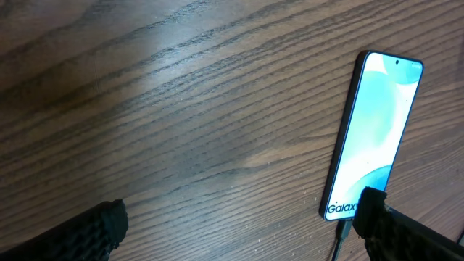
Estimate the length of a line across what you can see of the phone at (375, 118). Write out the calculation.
True span ≈ 15.7 cm
Edges: (350, 218), (392, 54)
Apparent span = √((392 − 350)² + (218 − 54)²) = 169 px
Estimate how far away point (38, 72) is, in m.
0.119
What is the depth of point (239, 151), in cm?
17.5
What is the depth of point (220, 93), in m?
0.158
